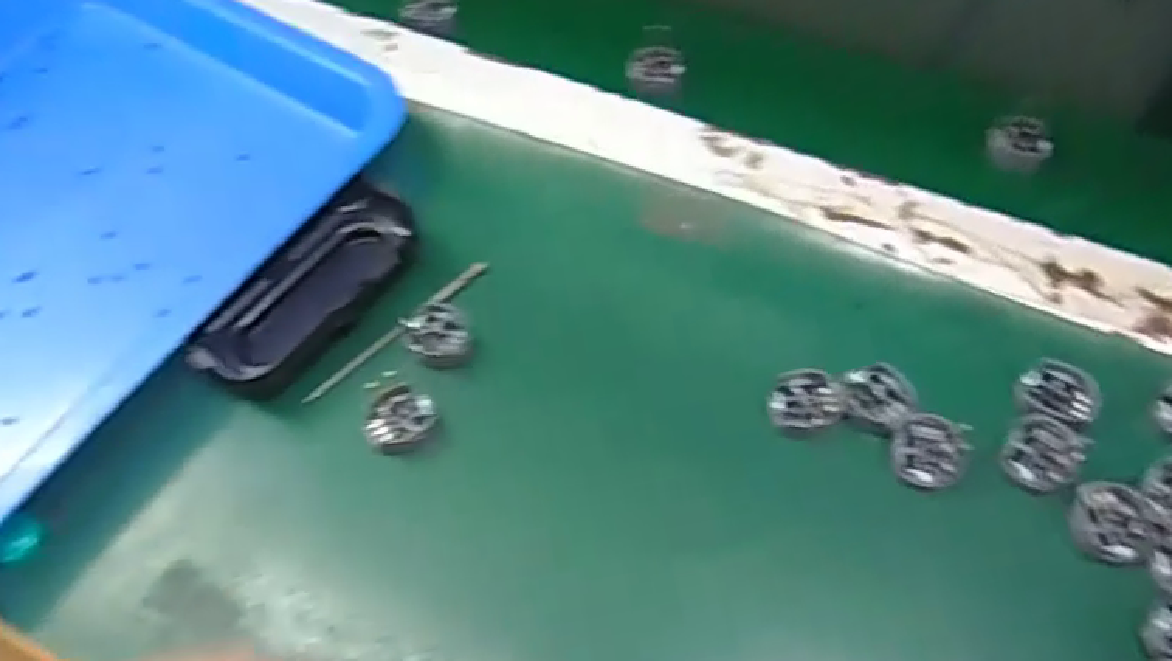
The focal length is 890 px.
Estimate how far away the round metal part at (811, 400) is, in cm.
36.2
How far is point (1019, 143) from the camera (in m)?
0.435
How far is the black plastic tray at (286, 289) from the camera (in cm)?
39.1
